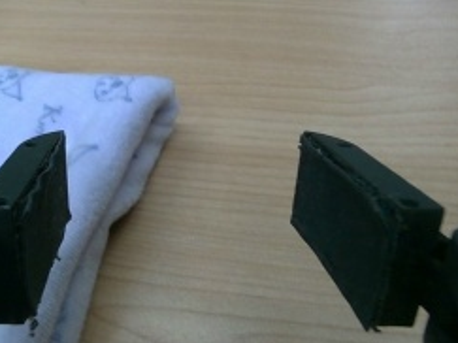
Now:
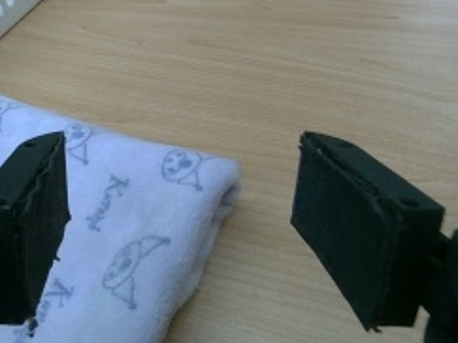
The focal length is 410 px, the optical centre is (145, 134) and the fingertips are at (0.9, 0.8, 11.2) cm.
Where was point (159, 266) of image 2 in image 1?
[87, 169]
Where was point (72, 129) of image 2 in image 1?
[8, 72]
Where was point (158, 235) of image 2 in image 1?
[87, 144]
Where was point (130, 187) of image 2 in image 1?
[64, 112]
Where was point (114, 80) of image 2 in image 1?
[56, 36]
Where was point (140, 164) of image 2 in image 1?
[73, 91]
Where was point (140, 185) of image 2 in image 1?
[73, 109]
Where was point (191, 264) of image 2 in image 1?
[122, 170]
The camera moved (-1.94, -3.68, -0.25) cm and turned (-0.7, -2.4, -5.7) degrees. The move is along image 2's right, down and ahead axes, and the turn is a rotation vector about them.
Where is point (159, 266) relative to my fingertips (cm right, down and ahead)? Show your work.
Same point in image 1: (87, 169)
Lens distortion: small
Corrected for the turn = (87, 169) rotated by (0.7, 2.4, 5.7) degrees = (102, 159)
Parallax in y = 159 - 266 = -107 px
Pixels from centre = 159 - 134 = 25 px
Depth = (focal length * move down - pixels from centre * move ahead) / parallax = (410 * (-3.68) - 25 * (-0.25)) / (-107) = (-1508.8 - (-6.25)) / (-107) = -1502.55 / (-107) = 14.0 cm
Right of the camera = (x - centre x) * depth / focal length = (159 - 145) * 14.0 / 410 = 0.5 cm
Down from the camera = (y - centre y) * depth / focal length = (266 - 134) * 14.0 / 410 = 4.5 cm
From the fingertips = (right, down, depth) - fingertips = (0.5, 4.5, 14.0) - (0.9, 0.8, 11.2) = (-0.4, 3.7, 2.8) cm
If I closed now, would that point be between the fingertips? no
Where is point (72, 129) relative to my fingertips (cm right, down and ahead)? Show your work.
Same point in image 1: (8, 72)
Lens distortion: small
Corrected for the turn = (8, 72) rotated by (0.7, 2.4, 5.7) degrees = (34, 55)
Parallax in y = 55 - 129 = -74 px
Pixels from centre = 55 - 134 = -79 px
Depth = (focal length * move down - pixels from centre * move ahead) / parallax = (410 * (-3.68) - (-79) * (-0.25)) / (-74) = (-1508.8 - 19.75) / (-74) = -1528.55 / (-74) = 20.7 cm
Right of the camera = (x - centre x) * depth / focal length = (72 - 145) * 20.7 / 410 = -3.7 cm
Down from the camera = (y - centre y) * depth / focal length = (129 - 134) * 20.7 / 410 = -0.3 cm
From the fingertips = (right, down, depth) - fingertips = (-3.7, -0.3, 20.7) - (0.9, 0.8, 11.2) = (-4.6, -1.1, 9.5) cm
If I closed now, would that point be between the fingertips? no
